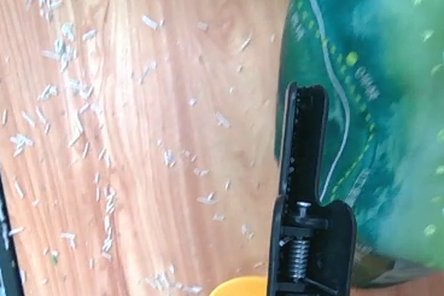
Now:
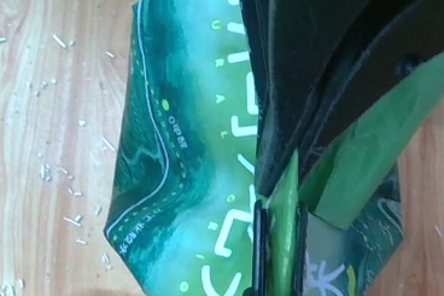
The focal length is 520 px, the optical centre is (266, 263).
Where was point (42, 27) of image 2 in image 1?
[128, 10]
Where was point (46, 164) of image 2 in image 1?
[167, 150]
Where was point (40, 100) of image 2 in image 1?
[145, 88]
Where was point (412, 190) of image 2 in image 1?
out of view
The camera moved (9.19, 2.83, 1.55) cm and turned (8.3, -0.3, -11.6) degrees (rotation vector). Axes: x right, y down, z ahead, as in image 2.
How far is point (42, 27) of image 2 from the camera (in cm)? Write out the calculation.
In image 1: (128, 10)
Lens distortion: small
Corrected for the turn = (128, 10) rotated by (-8.3, 0.3, 11.6) degrees = (182, 77)
Parallax in x = 182 - 42 = 140 px
Pixels from centre = 182 - 266 = -84 px
Depth = (focal length · move right - pixels from centre · move ahead) / parallax = (520 · 9.19 - (-84) · 1.55) / 140 = (4778.8 - (-130.2)) / 140 = 4909 / 140 = 35.1 cm
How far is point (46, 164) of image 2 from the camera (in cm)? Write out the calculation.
In image 1: (167, 150)
Lens distortion: small
Corrected for the turn = (167, 150) rotated by (-8.3, 0.3, 11.6) degrees = (189, 210)
Parallax in x = 189 - 46 = 143 px
Pixels from centre = 189 - 266 = -77 px
Depth = (focal length · move right - pixels from centre · move ahead) / parallax = (520 · 9.19 - (-77) · 1.55) / 143 = (4778.8 - (-119.35)) / 143 = 4898.15 / 143 = 34.3 cm
